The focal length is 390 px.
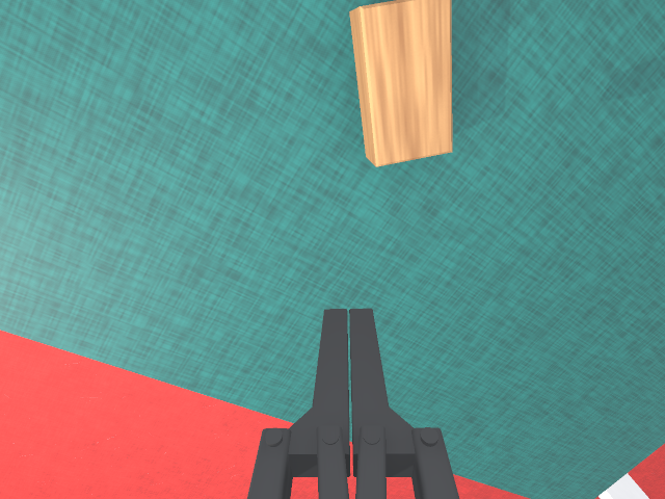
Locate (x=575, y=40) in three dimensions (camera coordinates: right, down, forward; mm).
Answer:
(145, -125, 231)

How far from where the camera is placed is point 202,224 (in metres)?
0.246

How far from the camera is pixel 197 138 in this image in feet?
0.732

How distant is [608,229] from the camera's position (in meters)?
0.297

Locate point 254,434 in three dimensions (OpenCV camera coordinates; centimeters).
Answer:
(-26.0, 61.2, 128.2)

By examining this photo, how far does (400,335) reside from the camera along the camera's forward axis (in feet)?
1.025

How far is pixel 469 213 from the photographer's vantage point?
272 millimetres

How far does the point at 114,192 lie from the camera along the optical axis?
0.753 feet

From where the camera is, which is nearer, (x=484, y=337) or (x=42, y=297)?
(x=42, y=297)

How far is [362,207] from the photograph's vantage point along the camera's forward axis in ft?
0.846

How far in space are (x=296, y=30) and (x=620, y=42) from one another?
197 millimetres

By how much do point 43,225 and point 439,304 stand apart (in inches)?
10.76

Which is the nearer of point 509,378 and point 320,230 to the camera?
point 320,230

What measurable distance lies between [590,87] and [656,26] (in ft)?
0.156

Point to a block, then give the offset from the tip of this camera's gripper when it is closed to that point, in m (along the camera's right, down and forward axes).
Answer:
(404, 78), offset (0.031, -0.115, 0.049)

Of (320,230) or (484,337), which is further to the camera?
(484,337)

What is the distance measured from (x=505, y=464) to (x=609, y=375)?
0.142m

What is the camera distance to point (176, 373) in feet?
0.968
